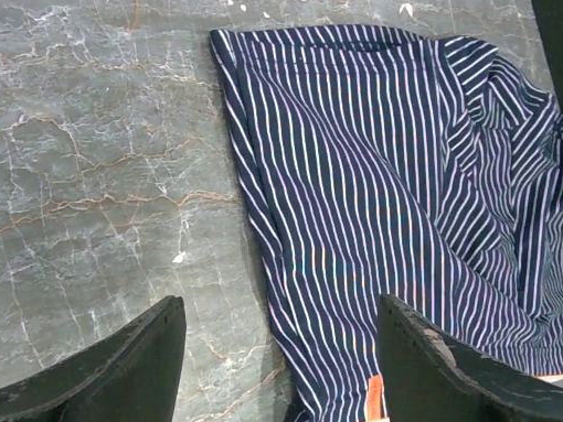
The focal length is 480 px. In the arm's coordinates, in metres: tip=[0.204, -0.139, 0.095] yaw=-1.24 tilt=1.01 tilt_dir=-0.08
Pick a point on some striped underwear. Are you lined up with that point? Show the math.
Striped underwear: pixel (423, 174)
Where the gripper would land, going straight down: (180, 289)
Offset right in the picture ≈ 0.156 m
Offset up in the picture ≈ 0.065 m
Picture right, in the arm's axes = (cos(yaw), sin(yaw)) = (cos(-1.24), sin(-1.24)) = (0.325, -0.946)
Picture up, in the arm's axes = (-sin(yaw), cos(yaw)) = (0.946, 0.325)
Move = offset right · picture right + offset up · picture up = 0.156 · (0.325, -0.946) + 0.065 · (0.946, 0.325) = (0.112, -0.126) m
Goal = tip + move = (0.204, -0.139) + (0.112, -0.126) = (0.316, -0.265) m
Distance to move = √(0.112² + (-0.126)²) = 0.169 m
Lined up (within 0.02 m)? 0.169 ≥ 0.02, so no
